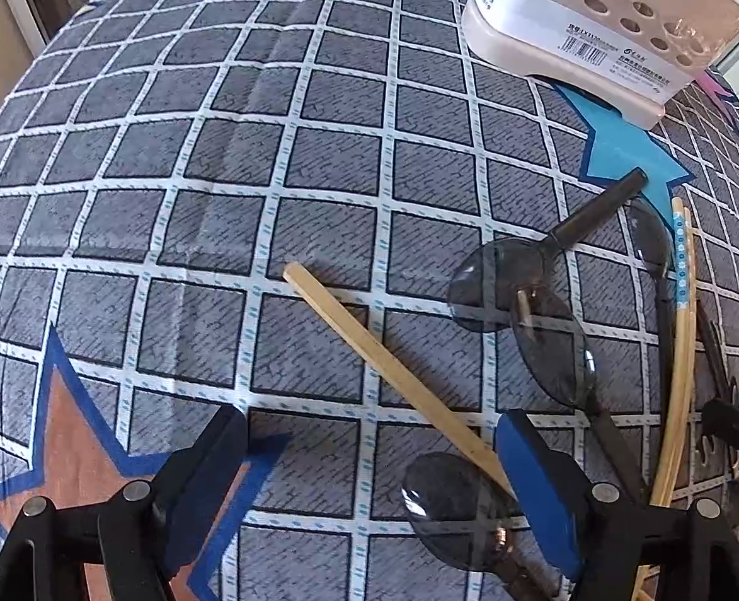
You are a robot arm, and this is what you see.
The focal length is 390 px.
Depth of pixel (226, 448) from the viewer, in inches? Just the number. 3.7
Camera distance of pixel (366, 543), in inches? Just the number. 4.3
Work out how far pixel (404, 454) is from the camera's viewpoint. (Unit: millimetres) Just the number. 122
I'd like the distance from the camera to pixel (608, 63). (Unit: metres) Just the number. 0.169
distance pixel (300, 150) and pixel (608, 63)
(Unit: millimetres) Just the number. 190
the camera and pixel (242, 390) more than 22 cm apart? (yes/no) No
